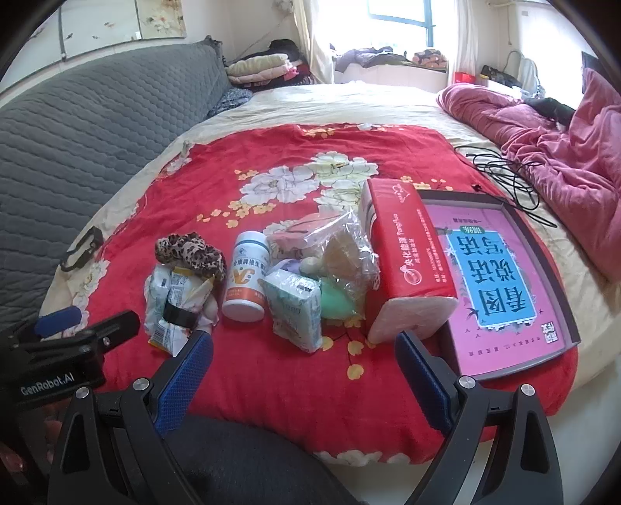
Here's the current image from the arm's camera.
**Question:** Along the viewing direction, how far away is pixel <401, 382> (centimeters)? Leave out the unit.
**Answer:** 20.0

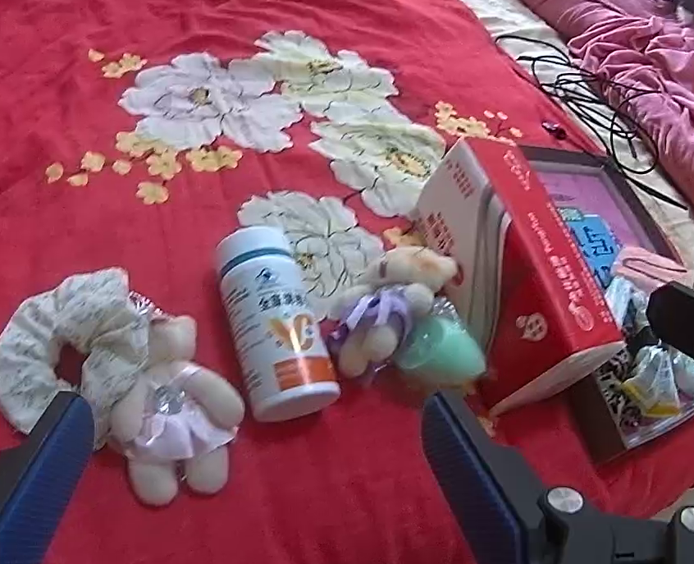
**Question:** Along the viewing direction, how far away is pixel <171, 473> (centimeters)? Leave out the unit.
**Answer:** 22.9

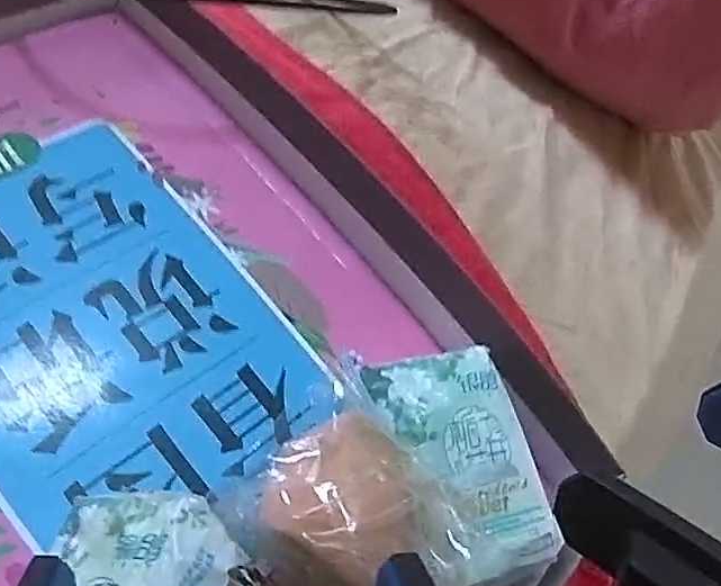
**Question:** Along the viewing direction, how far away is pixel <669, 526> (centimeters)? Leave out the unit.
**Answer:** 11.9

